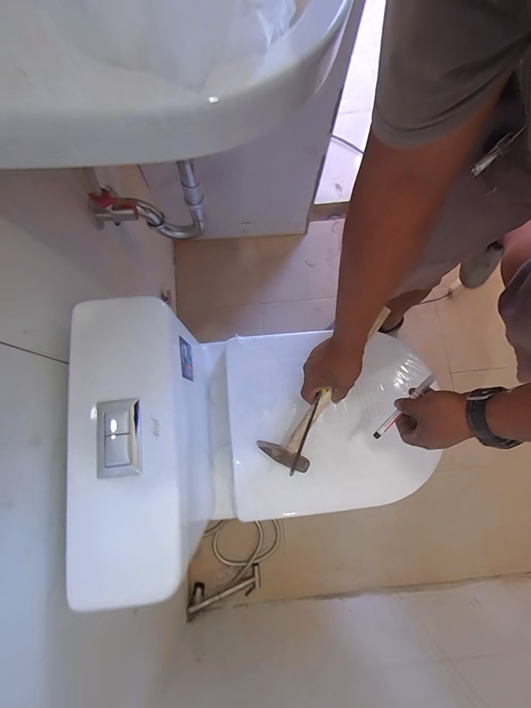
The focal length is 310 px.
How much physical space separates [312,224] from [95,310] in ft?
2.96

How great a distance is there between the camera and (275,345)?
617 mm

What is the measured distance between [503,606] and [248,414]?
0.82 metres

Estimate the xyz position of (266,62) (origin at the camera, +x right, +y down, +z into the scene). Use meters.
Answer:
(0.001, -0.225, 0.242)

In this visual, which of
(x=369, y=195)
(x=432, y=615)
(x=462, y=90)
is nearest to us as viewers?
(x=462, y=90)

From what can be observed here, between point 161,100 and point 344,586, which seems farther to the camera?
point 344,586

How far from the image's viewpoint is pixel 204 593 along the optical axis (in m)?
0.84

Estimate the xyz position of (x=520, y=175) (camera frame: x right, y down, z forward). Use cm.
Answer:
(32.4, -22.8, 39.8)

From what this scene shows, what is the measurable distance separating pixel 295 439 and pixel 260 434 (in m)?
0.08

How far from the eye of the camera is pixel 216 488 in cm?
59.8

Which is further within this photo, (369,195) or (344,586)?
(344,586)

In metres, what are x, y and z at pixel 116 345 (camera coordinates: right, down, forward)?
(-0.191, -0.010, 0.402)

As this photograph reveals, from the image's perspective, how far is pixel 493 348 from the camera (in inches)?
39.00

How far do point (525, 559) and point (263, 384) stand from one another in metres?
0.98

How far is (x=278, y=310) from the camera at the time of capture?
1.07 meters

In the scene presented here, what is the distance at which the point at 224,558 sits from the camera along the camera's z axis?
0.90 m

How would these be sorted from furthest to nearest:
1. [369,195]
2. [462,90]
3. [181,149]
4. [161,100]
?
[369,195] > [181,149] > [161,100] > [462,90]

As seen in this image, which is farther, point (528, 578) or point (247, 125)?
point (528, 578)

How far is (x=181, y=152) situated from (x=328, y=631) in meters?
0.99

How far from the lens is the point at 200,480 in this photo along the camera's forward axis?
59.6cm

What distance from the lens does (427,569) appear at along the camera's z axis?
3.048 ft

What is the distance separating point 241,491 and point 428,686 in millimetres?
502

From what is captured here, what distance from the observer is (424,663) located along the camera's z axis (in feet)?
2.05
